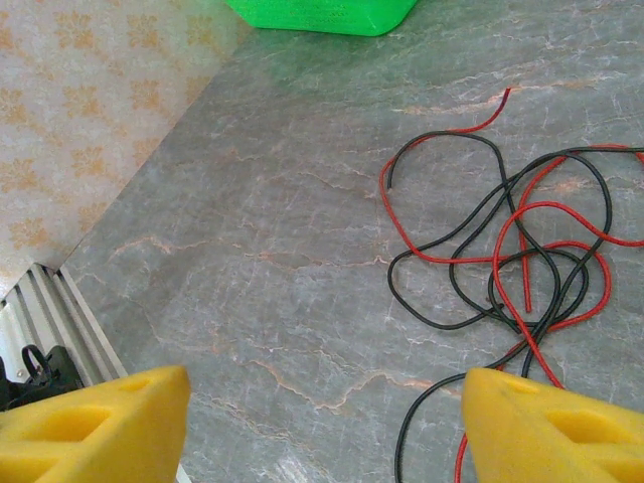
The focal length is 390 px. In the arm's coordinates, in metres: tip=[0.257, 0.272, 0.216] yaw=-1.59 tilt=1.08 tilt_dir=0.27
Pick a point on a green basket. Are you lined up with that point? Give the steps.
Green basket: pixel (354, 17)
Spot straight below the gripper: (477, 444)
Offset right in the picture ≈ -0.040 m
Offset up in the picture ≈ 0.423 m
Picture right, in the arm's axes = (cos(yaw), sin(yaw)) = (cos(-1.59), sin(-1.59)) = (-0.019, -1.000)
Picture up, in the arm's axes = (-sin(yaw), cos(yaw)) = (1.000, -0.019)
Move = offset right × picture right + offset up × picture up = -0.040 × (-0.019, -1.000) + 0.423 × (1.000, -0.019) = (0.424, 0.032) m
New position = tip + move = (0.257, 0.272) + (0.424, 0.032) = (0.681, 0.304) m
Length of the move = √(0.424² + 0.032²) = 0.425 m
Lined up (within 0.02 m)? 0.425 ≥ 0.02, so no
